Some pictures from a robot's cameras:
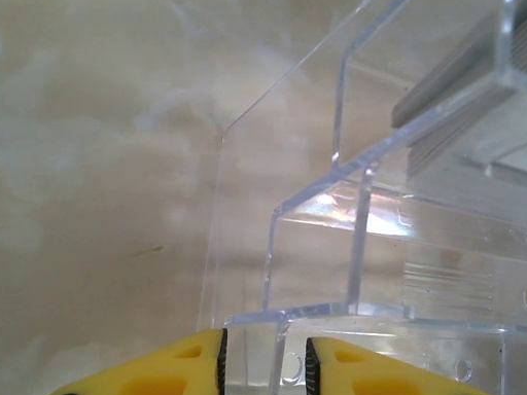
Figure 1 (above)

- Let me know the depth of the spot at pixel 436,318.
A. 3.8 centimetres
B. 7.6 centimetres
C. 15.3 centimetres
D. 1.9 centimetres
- C
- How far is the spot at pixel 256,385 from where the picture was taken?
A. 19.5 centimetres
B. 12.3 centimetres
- B
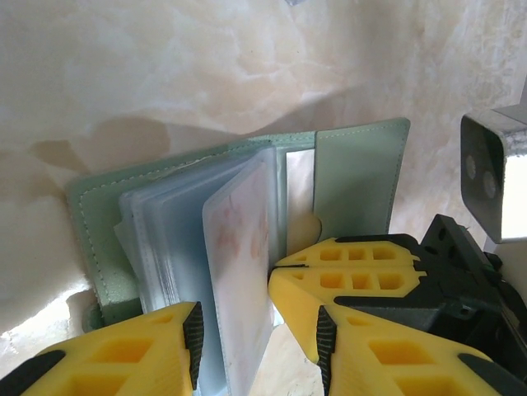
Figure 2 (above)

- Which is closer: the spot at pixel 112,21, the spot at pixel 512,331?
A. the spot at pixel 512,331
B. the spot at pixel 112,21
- B
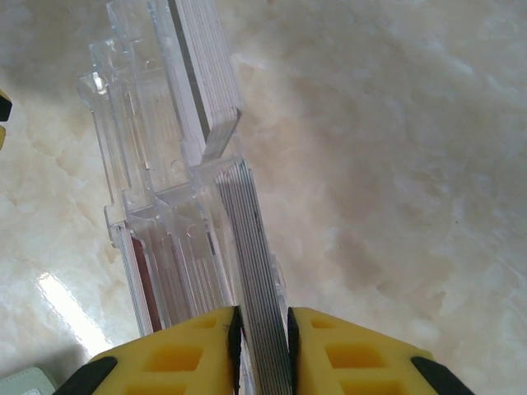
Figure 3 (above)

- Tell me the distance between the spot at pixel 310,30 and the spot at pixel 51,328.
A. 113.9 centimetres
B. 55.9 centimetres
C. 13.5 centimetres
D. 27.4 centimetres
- D
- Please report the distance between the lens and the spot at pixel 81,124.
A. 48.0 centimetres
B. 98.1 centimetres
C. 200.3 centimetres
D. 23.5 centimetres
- D
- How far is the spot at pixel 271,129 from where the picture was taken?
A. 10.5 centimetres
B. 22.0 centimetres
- B
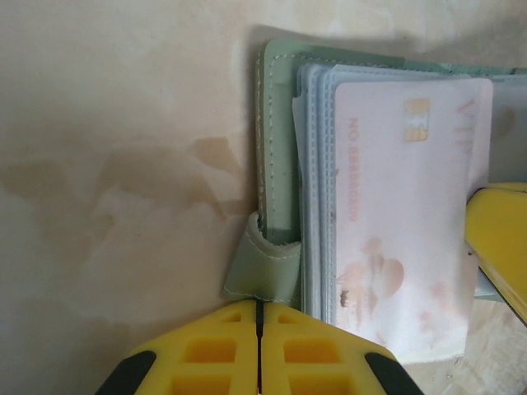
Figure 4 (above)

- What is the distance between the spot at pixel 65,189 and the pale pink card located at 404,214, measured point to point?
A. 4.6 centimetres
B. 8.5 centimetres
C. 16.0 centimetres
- B
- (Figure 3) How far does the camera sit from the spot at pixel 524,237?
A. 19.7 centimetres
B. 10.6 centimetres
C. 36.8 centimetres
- A
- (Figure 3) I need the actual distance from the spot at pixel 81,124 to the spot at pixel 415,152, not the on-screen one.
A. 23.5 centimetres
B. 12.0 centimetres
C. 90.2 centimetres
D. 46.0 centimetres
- A
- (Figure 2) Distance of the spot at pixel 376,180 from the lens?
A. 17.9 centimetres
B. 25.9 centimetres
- A
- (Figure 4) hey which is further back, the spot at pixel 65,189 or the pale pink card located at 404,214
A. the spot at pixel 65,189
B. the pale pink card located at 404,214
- B
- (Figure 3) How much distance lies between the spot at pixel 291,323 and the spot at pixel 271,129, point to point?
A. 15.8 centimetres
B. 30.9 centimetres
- A
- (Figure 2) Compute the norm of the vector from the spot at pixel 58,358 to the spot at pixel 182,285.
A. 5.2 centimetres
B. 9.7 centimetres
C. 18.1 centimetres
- A
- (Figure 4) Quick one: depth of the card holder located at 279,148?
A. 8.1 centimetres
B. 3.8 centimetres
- A
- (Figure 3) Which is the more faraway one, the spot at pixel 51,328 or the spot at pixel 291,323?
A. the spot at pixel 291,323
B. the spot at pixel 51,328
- B
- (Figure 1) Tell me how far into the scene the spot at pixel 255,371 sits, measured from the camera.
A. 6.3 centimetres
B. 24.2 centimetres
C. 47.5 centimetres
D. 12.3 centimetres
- D
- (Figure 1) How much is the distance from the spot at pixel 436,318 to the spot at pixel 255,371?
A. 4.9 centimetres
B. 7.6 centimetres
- B
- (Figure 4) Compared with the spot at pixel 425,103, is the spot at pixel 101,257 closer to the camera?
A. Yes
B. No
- A
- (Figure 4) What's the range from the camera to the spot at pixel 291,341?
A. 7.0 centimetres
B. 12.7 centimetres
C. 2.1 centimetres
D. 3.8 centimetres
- A
